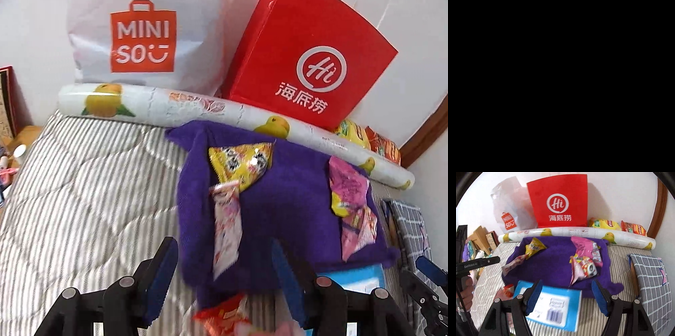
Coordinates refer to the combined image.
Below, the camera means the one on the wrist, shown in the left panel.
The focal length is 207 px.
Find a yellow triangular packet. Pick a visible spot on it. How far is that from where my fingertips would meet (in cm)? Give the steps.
Where the fingertips would meet: at (224, 242), depth ≈ 13.1 cm
Yellow triangular packet: at (240, 162), depth ≈ 25.0 cm
Ahead = object depth - fingertip depth = 25.0 - 13.1 = 11.9 cm
Right of the fingertips ≈ 1.9 cm
Down from the fingertips ≈ -6.7 cm
Straight-line distance = sqrt(ahead^2 + right^2 + down^2) = sqrt(11.9^2 + 1.9^2 + (-6.7)^2) = 13.8 cm
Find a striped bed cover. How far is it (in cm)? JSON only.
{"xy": [70, 211], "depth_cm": 18.3}
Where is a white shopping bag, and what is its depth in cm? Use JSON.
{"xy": [148, 23], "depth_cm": 17.0}
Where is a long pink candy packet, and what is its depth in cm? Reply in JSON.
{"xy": [227, 224], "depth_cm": 18.7}
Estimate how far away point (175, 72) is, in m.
0.234
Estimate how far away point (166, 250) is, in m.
0.097
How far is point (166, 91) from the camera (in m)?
0.244
